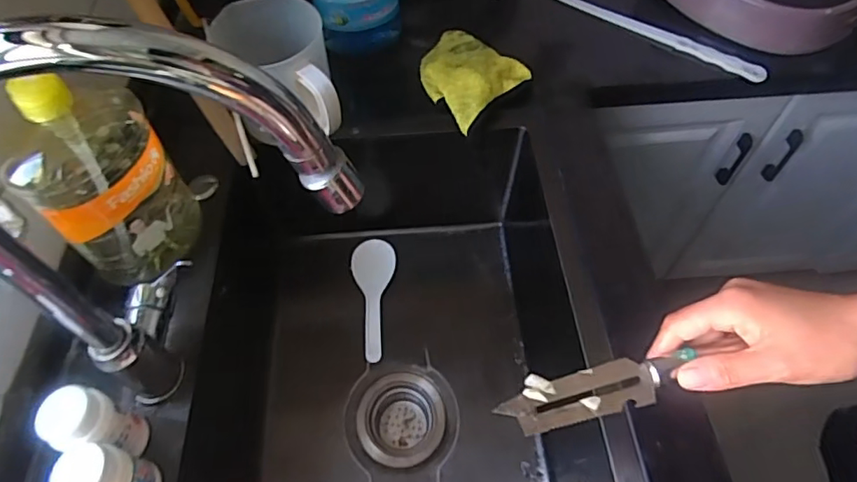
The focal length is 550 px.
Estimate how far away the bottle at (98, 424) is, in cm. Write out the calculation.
Edge pixels: (33, 421), (149, 429)
True size ≈ 9.1 cm
Size in the image = sqrt((149 - 33)^2 + (429 - 421)^2) = 116 px
Depth = focal length * true size / size in the image = 550 * 9.1 / 116 = 43.1 cm
